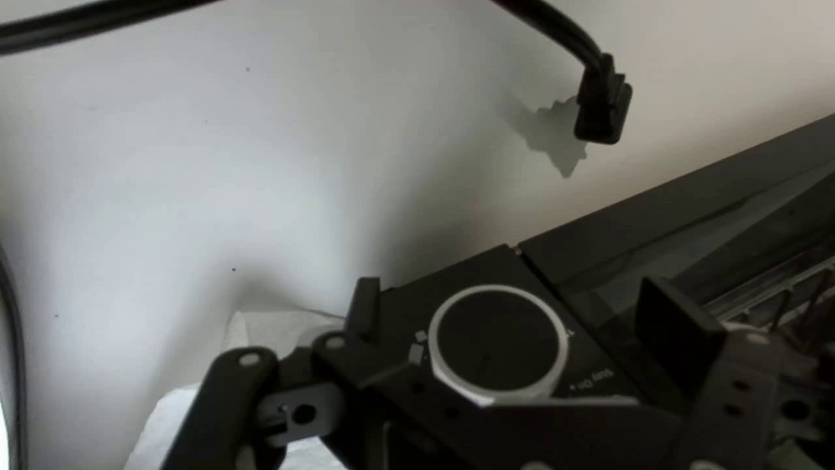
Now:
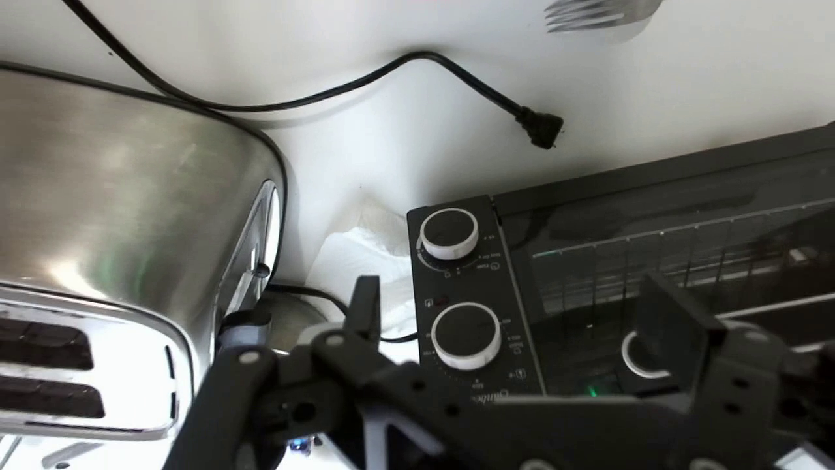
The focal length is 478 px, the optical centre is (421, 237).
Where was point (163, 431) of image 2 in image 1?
out of view
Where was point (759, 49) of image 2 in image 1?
out of view
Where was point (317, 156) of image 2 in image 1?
[111, 212]
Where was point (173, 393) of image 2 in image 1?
out of view
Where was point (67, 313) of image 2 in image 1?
out of view
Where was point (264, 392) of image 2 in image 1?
on the gripper
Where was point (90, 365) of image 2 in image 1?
out of view
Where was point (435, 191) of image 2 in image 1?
[393, 254]
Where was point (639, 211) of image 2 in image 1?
[763, 235]
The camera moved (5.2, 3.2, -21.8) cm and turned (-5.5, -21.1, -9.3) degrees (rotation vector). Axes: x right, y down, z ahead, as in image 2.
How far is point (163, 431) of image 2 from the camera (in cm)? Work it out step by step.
In image 1: out of view, so can't triangulate
Depth ≈ 29.8 cm
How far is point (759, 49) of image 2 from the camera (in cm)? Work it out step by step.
In image 1: out of view, so can't triangulate
Depth ≈ 35.1 cm
